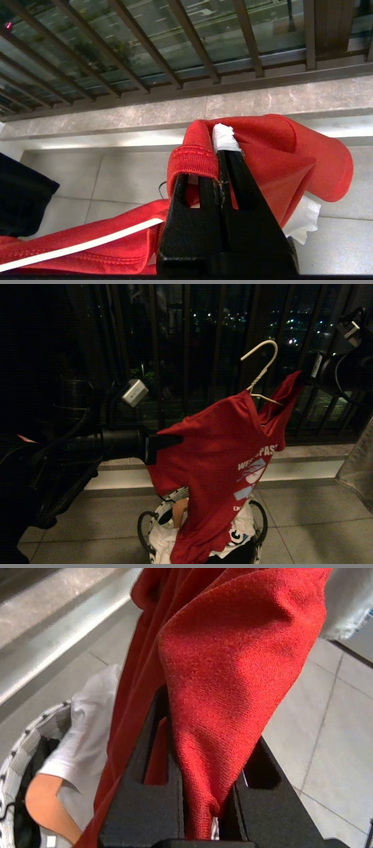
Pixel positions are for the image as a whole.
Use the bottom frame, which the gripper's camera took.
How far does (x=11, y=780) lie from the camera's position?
0.484 meters

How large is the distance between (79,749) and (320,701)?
1.067 m

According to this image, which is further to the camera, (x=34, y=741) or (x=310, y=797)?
(x=310, y=797)

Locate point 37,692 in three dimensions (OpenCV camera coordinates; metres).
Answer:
(-0.450, -0.048, 0.918)

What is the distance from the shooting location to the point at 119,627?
3.832 feet

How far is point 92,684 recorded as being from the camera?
0.586 m

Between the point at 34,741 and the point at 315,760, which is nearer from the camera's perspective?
the point at 34,741

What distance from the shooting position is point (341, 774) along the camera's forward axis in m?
1.147

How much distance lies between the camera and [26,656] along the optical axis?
0.769m

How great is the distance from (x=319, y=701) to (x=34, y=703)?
3.476ft

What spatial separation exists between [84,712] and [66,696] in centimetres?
45.9

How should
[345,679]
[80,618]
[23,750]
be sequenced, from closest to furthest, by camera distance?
[23,750], [80,618], [345,679]

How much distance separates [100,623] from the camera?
1.014m

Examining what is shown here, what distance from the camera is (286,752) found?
111.8 centimetres

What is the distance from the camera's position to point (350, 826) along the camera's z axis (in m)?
1.050

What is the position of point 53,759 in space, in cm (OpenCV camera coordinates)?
(-21.8, 8.3, 50.2)

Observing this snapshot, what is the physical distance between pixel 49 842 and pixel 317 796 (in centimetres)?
88.3
